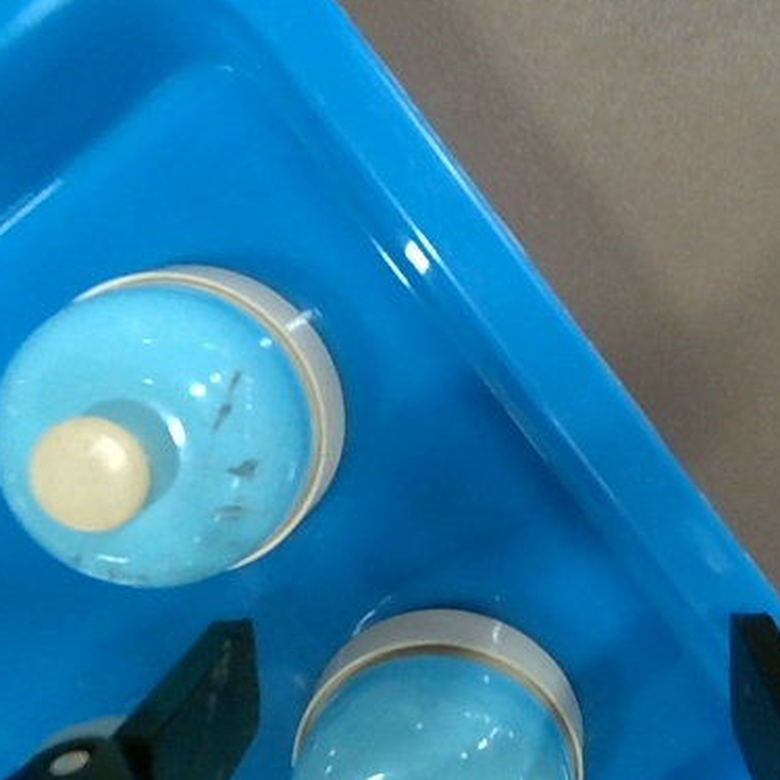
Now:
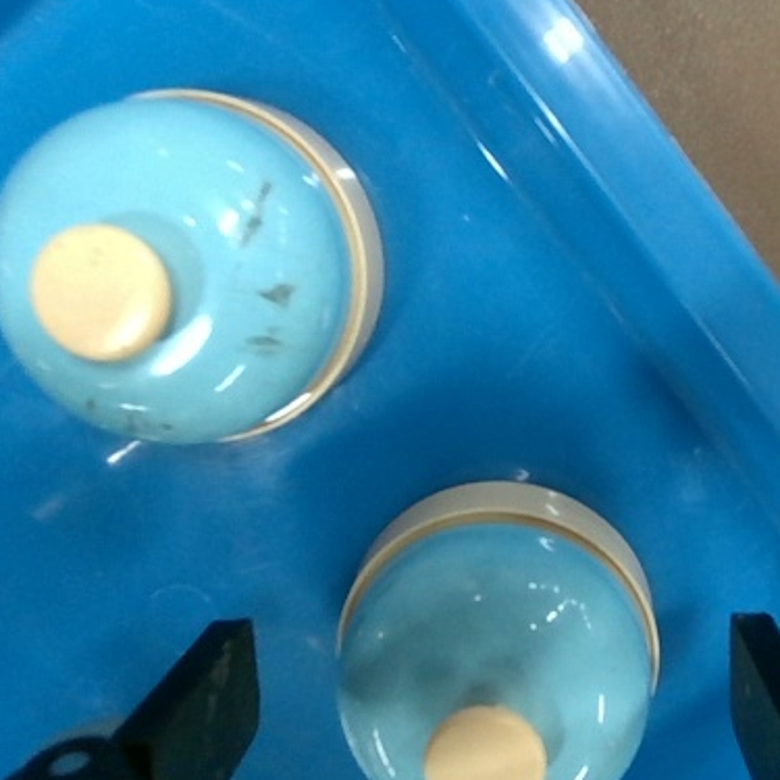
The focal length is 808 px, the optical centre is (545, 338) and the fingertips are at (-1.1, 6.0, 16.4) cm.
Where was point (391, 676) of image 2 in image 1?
out of view
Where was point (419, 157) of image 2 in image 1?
[375, 320]
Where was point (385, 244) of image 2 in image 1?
[347, 397]
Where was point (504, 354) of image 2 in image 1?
[449, 496]
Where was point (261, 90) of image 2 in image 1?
[237, 260]
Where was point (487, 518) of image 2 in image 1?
[431, 650]
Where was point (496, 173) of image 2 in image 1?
[437, 331]
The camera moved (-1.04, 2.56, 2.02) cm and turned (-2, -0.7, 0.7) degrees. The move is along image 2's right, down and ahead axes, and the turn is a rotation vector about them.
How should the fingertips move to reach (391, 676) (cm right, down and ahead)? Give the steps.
Match in image 1: out of view, so can't triangulate
Depth: about 13.8 cm
Right of the camera = (x - centre x) * depth / focal length = (391 - 545) * 13.8 / 808 = -2.6 cm
Down from the camera = (y - centre y) * depth / focal length = (676 - 338) * 13.8 / 808 = 5.8 cm
Offset = (right, down, depth) - fingertips = (-2.6, 5.8, 13.8) - (-1.1, 6.0, 16.4) = (-1.5, -0.2, -2.6) cm
Would closing now pinch that exact spot? maybe
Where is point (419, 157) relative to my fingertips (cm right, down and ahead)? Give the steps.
Match in image 1: (375, 320)
Lens distortion: small
With the camera's turn undone = (375, 320) rotated by (2, 0.7, -0.7) degrees = (385, 294)
Disparity in y = 294 - 157 = 137 px
Pixels from centre = 294 - 338 = -44 px
Depth = (focal length * move down - pixels from centre * move ahead) / disparity = (808 * 2.56 - (-44) * 2.02) / 137 = (2068.48 - (-88.88)) / 137 = 2157.36 / 137 = 15.7 cm
Right of the camera = (x - centre x) * depth / focal length = (419 - 545) * 15.7 / 808 = -2.4 cm
Down from the camera = (y - centre y) * depth / focal length = (157 - 338) * 15.7 / 808 = -3.5 cm
Offset = (right, down, depth) - fingertips = (-2.4, -3.5, 15.7) - (-1.1, 6.0, 16.4) = (-1.3, -9.5, -0.7) cm
Would closing now pinch that exact spot? no
